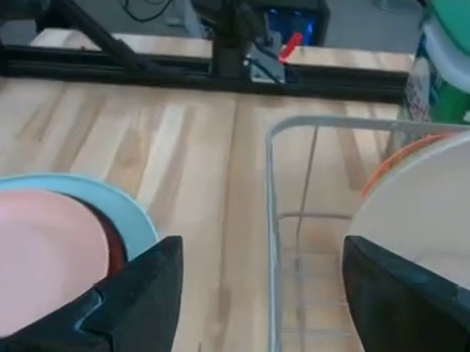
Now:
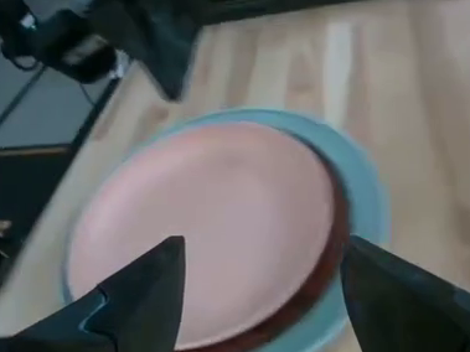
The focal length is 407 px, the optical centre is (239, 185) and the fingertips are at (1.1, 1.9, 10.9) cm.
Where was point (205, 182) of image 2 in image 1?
[7, 244]
